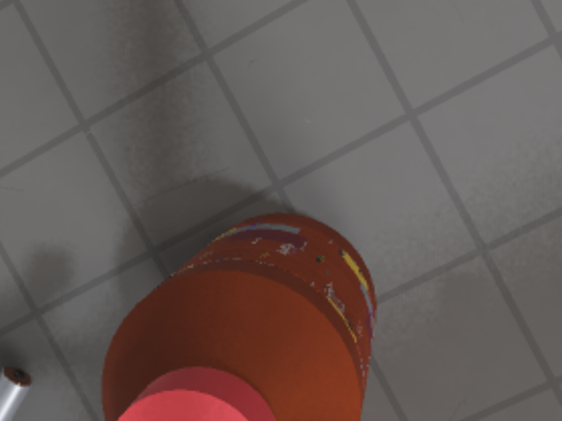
* **the point at (1, 61) camera distance:** 281 mm
* **real distance the bottle @ (238, 383) to the point at (162, 200):** 121 mm
* **the bottle @ (238, 383) camera range:** 168 mm
* **the point at (379, 391) range from camera:** 279 mm
* **estimated 3D distance, the point at (260, 57) to the point at (379, 391):** 106 mm
* **foreground pick, the point at (260, 57) vs the point at (152, 335):** the point at (152, 335)
* **lens-to-point at (492, 415) distance:** 276 mm
* **camera range to the point at (162, 200):** 280 mm
